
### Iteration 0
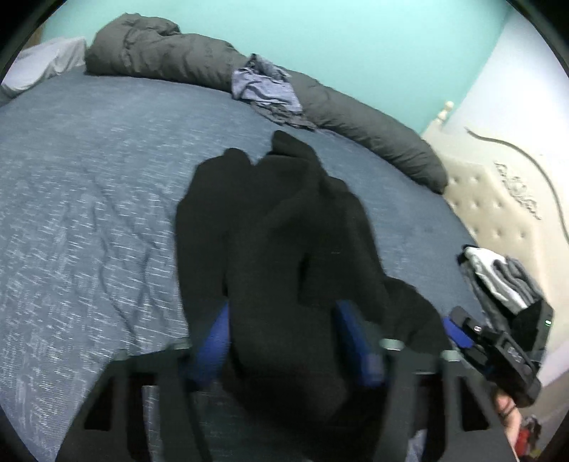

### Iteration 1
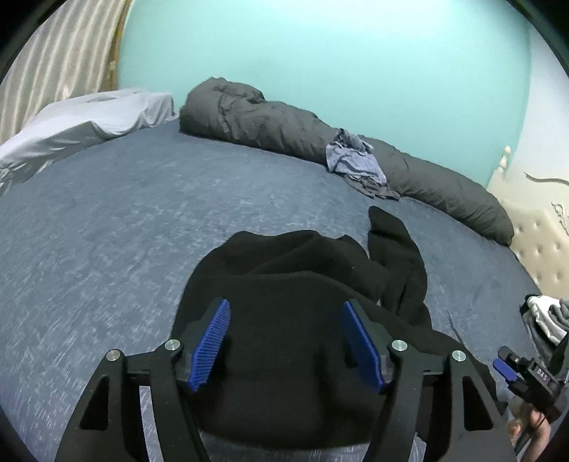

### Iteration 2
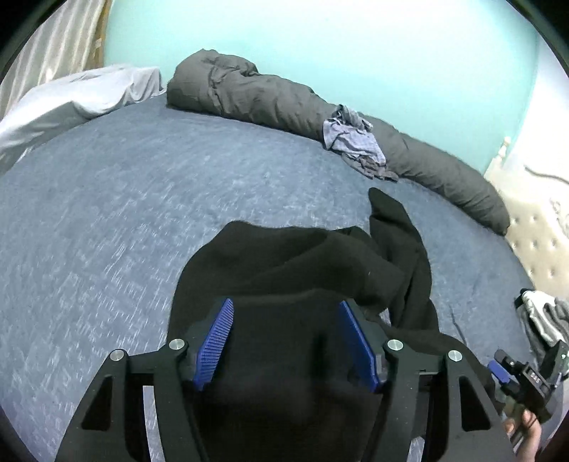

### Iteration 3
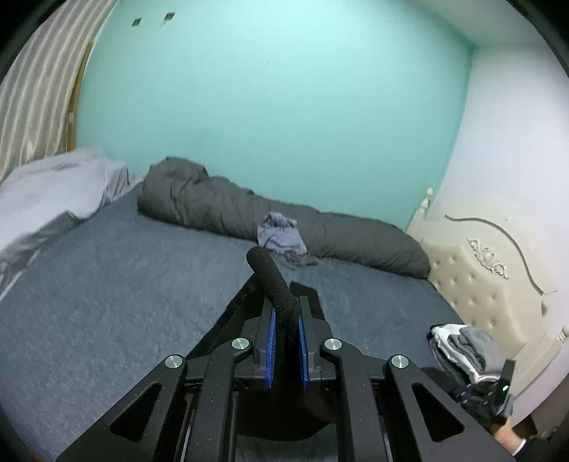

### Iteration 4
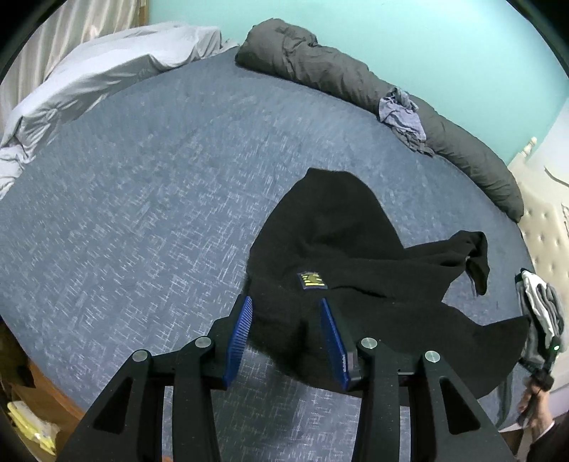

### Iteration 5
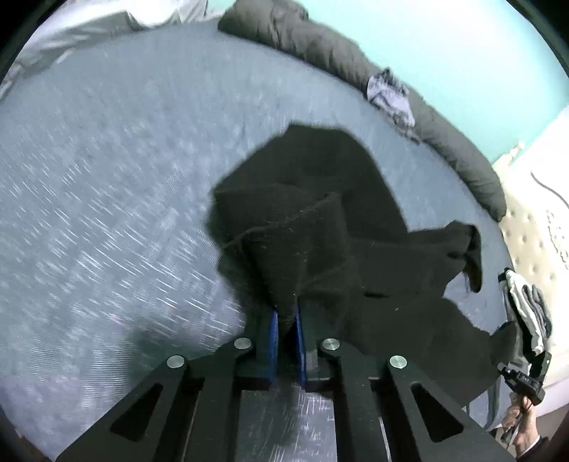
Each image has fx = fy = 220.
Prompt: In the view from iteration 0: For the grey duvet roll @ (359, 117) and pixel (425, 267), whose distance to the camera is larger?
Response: That would be the grey duvet roll @ (359, 117).

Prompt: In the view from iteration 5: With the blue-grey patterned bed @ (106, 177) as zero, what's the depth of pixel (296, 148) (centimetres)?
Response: 9.8 centimetres behind.

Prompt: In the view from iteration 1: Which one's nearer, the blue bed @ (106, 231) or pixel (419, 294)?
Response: Closer: the blue bed @ (106, 231)

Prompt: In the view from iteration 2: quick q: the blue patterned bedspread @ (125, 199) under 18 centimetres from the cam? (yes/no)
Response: no

